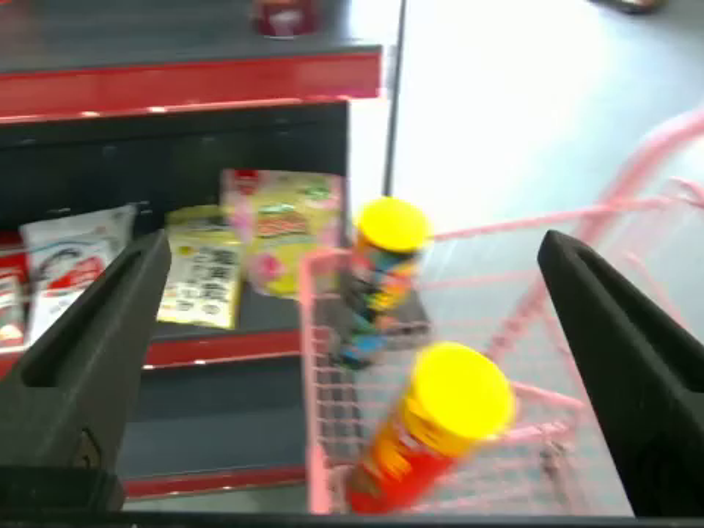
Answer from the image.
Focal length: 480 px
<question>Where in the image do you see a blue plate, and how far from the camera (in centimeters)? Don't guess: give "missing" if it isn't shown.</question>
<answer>missing</answer>
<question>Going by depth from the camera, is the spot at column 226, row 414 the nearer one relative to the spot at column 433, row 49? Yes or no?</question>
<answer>Yes</answer>
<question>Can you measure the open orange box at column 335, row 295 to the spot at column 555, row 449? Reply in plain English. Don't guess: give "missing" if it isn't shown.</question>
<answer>missing</answer>
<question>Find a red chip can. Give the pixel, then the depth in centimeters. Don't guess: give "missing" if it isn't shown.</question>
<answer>column 434, row 426, 31.2 cm</answer>
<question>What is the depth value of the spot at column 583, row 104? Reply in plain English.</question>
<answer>I'd say 229.6 cm.</answer>
